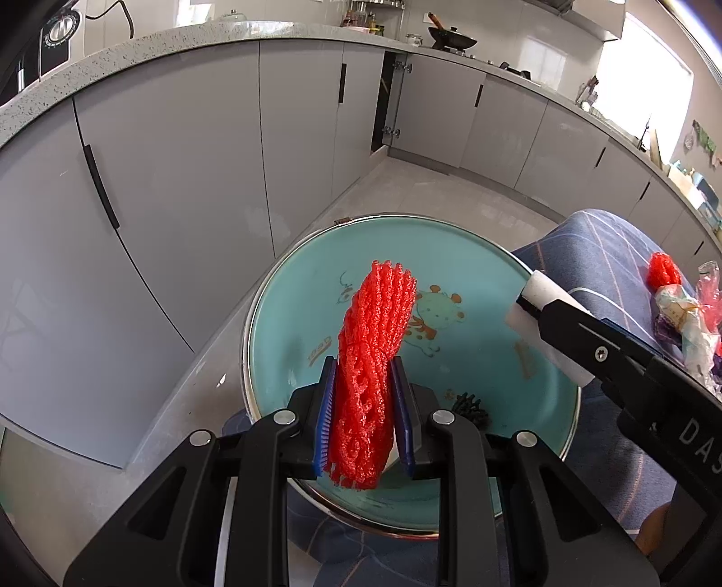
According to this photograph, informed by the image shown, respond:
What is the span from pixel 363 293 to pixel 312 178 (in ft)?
2.840

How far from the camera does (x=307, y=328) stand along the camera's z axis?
23.4cm

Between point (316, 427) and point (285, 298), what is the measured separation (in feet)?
0.391

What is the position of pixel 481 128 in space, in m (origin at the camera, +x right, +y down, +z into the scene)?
(0.696, -0.986, 1.297)

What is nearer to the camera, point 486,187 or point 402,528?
point 402,528

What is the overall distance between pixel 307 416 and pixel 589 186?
6.367ft

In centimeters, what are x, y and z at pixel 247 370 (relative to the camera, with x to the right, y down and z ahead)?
(-5.6, 3.6, 12.6)

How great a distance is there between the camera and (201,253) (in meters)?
0.537

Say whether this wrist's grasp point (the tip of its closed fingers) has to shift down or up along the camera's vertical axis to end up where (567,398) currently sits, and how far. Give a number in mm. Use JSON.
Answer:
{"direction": "down", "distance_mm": 31}

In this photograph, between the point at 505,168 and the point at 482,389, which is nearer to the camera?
the point at 482,389

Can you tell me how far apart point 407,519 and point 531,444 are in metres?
0.074

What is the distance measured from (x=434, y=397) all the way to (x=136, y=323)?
0.559 meters

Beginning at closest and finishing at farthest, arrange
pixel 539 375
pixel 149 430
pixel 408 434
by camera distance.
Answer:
pixel 408 434
pixel 539 375
pixel 149 430

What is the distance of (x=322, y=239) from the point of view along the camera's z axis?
19.7cm

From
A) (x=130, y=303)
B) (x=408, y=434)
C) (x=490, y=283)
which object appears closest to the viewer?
(x=408, y=434)

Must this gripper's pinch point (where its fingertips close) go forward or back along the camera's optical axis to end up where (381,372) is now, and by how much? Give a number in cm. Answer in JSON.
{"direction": "back", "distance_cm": 2.4}

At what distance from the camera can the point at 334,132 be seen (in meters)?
0.853

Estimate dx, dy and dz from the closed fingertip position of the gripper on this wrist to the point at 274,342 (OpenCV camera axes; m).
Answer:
(-0.056, -0.006, 0.041)

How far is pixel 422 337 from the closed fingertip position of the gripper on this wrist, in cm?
20.4

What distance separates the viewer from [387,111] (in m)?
1.437

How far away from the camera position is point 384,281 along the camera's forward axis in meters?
0.135

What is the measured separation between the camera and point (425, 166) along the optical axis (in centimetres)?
163.1

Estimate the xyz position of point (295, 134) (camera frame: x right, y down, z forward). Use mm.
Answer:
(-183, -450, 664)

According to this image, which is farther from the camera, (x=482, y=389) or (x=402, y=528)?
(x=482, y=389)

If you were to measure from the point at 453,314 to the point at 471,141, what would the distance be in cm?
156.6

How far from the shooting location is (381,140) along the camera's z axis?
1.599 meters

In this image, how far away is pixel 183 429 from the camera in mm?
556
